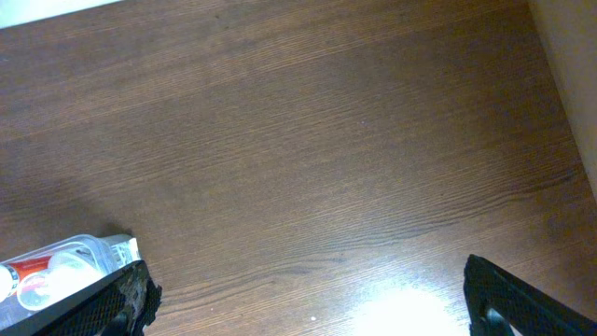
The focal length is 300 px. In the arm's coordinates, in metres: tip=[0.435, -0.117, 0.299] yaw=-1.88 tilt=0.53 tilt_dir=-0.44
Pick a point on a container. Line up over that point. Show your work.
Container: at (59, 269)
Going straight down, the gripper lands at: (278, 216)
Offset right in the picture ≈ -0.205 m
Offset up in the picture ≈ -0.043 m
Picture right, in the arm's axes = (cos(yaw), sin(yaw)) = (cos(-1.88), sin(-1.88)) = (-0.304, -0.953)
Picture up, in the arm's axes = (-sin(yaw), cos(yaw)) = (0.953, -0.304)
Move = offset right × picture right + offset up × picture up = -0.205 × (-0.304, -0.953) + (-0.043) × (0.953, -0.304) = (0.021, 0.208) m
New position = tip + move = (0.435, -0.117) + (0.021, 0.208) = (0.456, 0.091) m
Length of the move = √(0.021² + 0.208²) = 0.209 m
Lined up before the move (within 0.02 m)? 0.209 ≥ 0.02, so no
